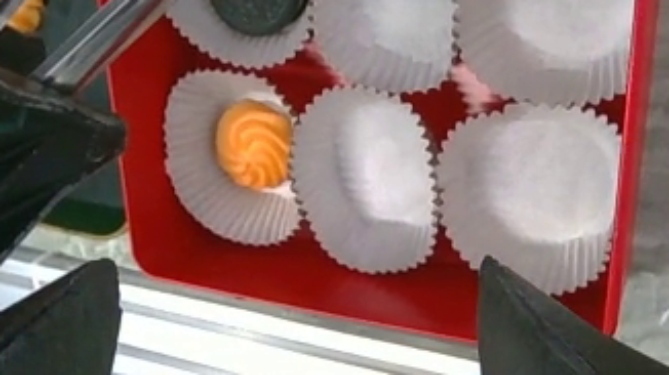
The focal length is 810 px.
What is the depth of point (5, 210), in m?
0.212
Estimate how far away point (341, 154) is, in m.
0.348
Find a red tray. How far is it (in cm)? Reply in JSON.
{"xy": [425, 300], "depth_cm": 32.3}
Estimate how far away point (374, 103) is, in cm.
32.3
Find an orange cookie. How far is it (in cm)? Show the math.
Pixel: (253, 136)
Opposite edges: (253, 101), (253, 187)
Apparent size = 187 - 101 = 86 px
Real size: about 3.9 cm
Distance from the camera = focal length * real size / apparent size = 810 * 3.9 / 86 = 36.7 cm
